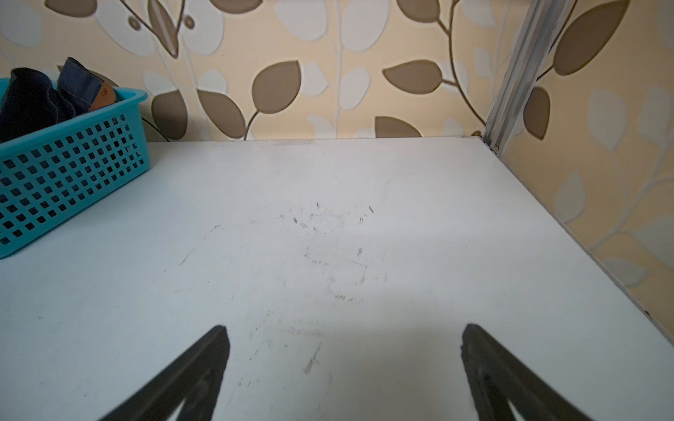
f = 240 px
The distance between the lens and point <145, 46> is 0.401 metres.
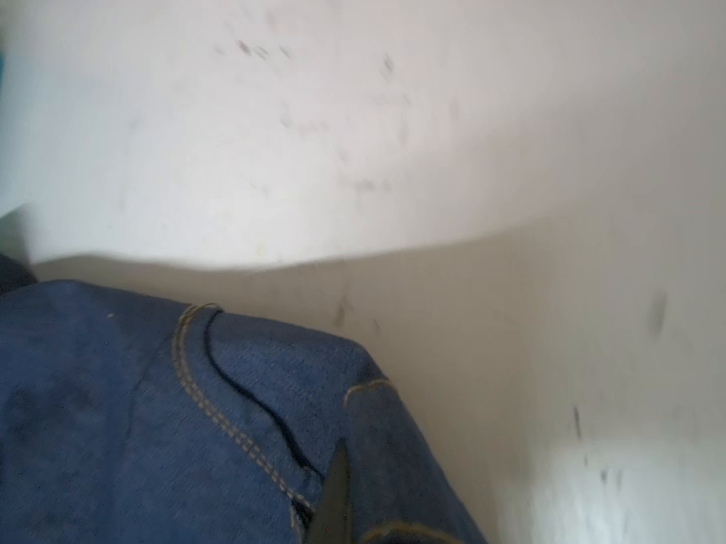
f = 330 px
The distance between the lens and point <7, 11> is 0.293 metres.
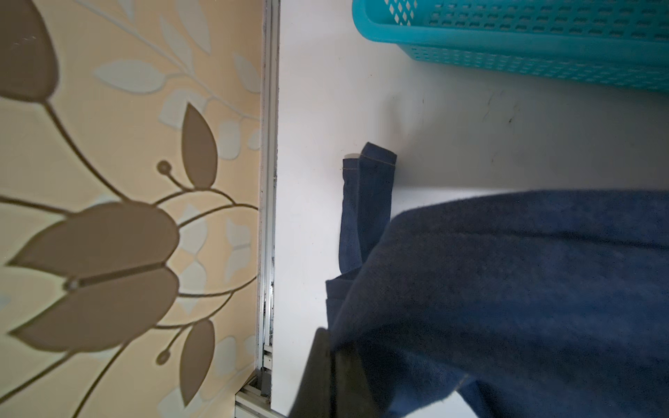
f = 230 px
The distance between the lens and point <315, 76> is 0.352 metres.
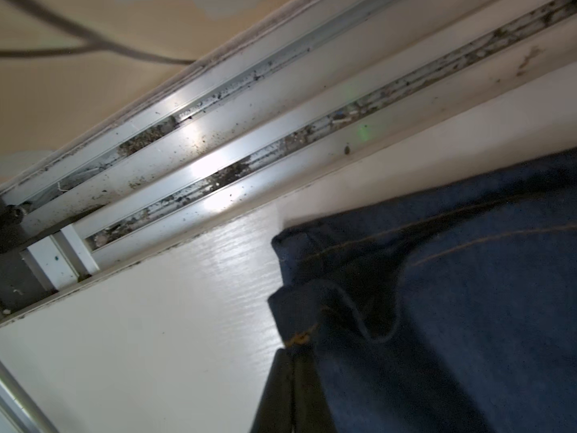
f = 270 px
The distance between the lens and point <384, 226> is 0.118 metres.
